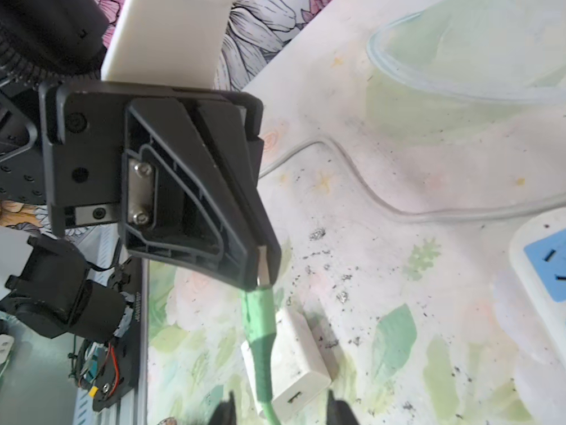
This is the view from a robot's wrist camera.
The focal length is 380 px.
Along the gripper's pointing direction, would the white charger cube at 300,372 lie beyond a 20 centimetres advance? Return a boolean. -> False
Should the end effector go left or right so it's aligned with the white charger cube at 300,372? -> right
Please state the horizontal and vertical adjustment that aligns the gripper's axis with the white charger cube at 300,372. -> Right 1.2 centimetres and down 13.6 centimetres
